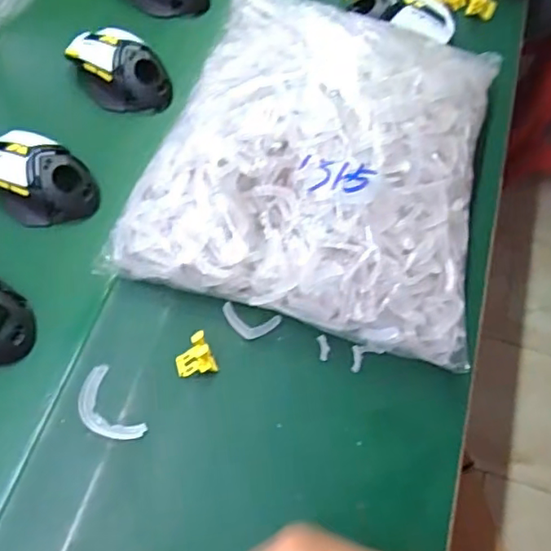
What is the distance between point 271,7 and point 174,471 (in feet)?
1.41

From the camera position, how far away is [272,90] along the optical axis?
0.48 m

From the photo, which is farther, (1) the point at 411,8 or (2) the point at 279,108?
(1) the point at 411,8

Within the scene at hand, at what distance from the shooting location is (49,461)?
0.40 m

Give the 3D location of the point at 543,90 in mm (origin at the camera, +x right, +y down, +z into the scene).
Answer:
(621, -428, 1354)

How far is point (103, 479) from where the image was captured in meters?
0.40

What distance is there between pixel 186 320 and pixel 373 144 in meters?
0.20

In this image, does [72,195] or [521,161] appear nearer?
[72,195]

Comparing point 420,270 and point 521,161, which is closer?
point 420,270

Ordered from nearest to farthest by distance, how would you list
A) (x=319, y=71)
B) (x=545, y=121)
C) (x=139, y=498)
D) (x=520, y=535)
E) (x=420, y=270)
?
1. (x=139, y=498)
2. (x=420, y=270)
3. (x=319, y=71)
4. (x=520, y=535)
5. (x=545, y=121)

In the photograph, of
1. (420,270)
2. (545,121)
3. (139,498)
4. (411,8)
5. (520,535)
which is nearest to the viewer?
(139,498)

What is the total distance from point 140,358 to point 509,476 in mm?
929

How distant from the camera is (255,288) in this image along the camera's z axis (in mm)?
438

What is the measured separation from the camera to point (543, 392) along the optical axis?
1163mm

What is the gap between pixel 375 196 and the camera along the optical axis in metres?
0.43

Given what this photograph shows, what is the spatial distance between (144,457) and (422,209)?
28.0 centimetres

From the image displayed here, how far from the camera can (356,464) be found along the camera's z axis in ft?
1.37

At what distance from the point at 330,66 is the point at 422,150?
10.9 cm

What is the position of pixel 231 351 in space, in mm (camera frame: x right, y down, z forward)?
(-35, 60, 444)

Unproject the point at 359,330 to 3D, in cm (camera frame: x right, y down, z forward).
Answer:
(6.4, 4.3, 43.9)

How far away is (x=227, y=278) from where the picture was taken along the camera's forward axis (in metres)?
0.44

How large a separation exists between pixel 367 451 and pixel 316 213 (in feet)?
0.59

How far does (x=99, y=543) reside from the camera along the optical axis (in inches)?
14.77
